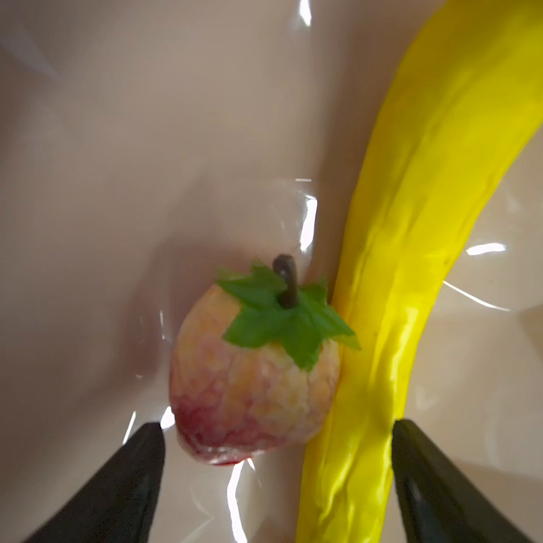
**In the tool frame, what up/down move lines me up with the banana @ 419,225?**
up 2.4 inches

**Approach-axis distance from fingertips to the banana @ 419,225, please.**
about 0.5 inches

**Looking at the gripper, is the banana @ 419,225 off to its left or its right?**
right

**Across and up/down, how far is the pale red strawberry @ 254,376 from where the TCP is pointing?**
left 0.1 inches / up 1.2 inches

